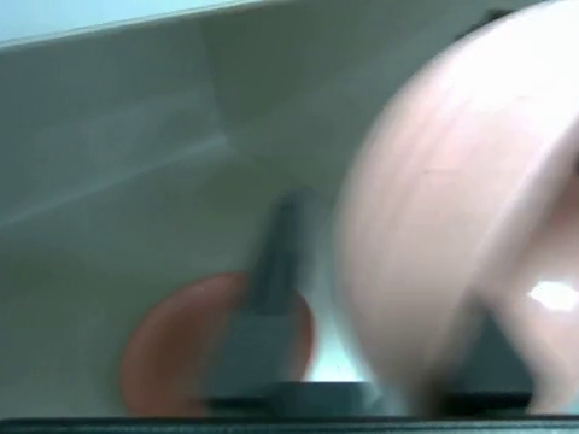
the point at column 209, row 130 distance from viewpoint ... 58.6cm
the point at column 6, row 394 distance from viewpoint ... 35.7cm
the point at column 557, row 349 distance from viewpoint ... 13.2cm
